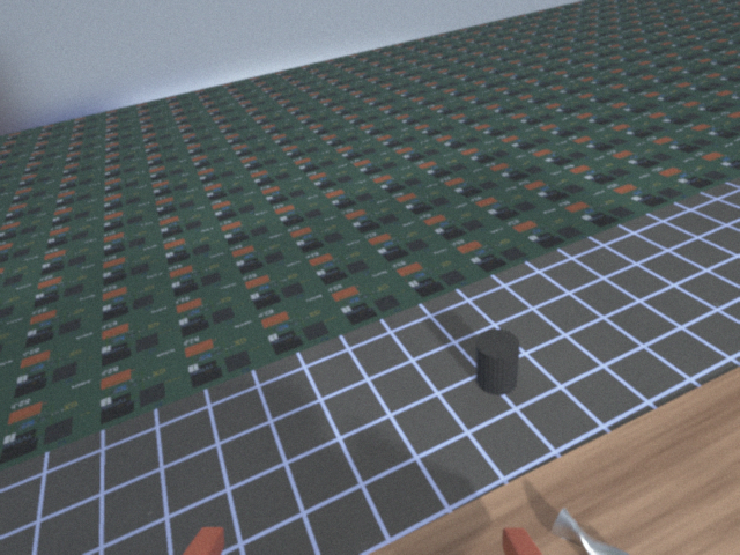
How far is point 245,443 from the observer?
22.1 centimetres

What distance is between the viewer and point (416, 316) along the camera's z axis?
277 millimetres

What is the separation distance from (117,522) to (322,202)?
1.875 meters

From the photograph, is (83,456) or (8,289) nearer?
(83,456)

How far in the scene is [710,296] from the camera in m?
0.260

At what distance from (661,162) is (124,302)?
205.6cm

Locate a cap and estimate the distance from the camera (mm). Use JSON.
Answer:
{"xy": [497, 361], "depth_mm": 213}

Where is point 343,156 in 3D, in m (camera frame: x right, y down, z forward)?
(-0.127, -0.592, 2.406)

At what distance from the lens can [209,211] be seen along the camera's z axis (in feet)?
6.886

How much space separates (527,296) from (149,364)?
4.264 feet

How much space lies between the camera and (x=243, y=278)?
5.394 feet

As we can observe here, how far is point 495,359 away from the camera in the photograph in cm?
21.2

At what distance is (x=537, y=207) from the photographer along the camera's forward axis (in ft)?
5.823

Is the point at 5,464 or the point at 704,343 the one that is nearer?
the point at 704,343

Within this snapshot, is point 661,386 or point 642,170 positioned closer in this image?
point 661,386

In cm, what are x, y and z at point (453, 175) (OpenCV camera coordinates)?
(35.5, -43.4, 208.0)

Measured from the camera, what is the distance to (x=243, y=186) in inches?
89.12

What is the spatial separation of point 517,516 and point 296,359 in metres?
0.132
